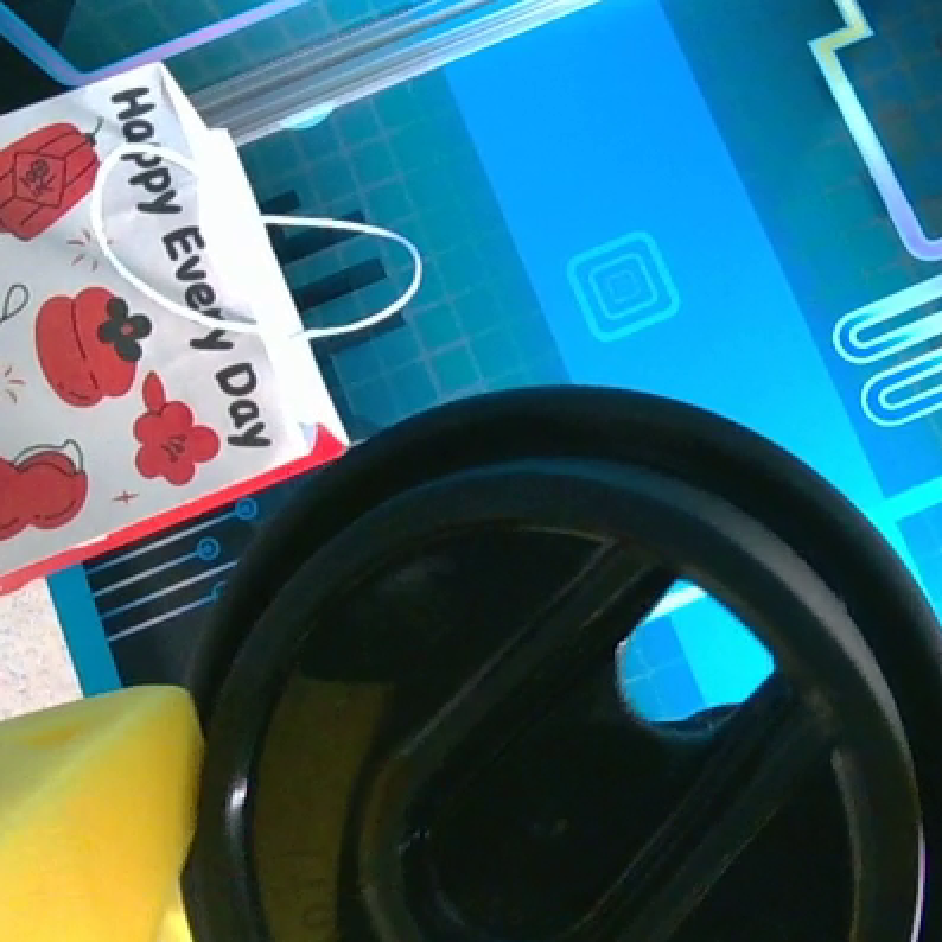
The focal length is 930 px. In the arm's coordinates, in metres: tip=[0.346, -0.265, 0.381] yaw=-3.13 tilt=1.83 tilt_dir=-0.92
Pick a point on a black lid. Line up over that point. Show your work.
Black lid: pixel (580, 708)
Where the gripper would land: (585, 739)
Offset right in the picture ≈ -0.003 m
Offset up in the picture ≈ 0.000 m
Picture right, in the arm's axes = (cos(yaw), sin(yaw)) = (cos(-3.13), sin(-3.13)) = (-1.000, -0.012)
Picture up, in the arm's axes = (-sin(yaw), cos(yaw)) = (0.012, -1.000)
Move = offset right × picture right + offset up × picture up = -0.003 × (-1.000, -0.012) + 0.000 × (0.012, -1.000) = (0.003, 0.000) m
New position = tip + move = (0.346, -0.265) + (0.003, 0.000) = (0.349, -0.265) m
Distance to move = √(0.003² + 0.000²) = 0.003 m
Lined up already (within 0.02 m)? 0.003 < 0.02, so yes
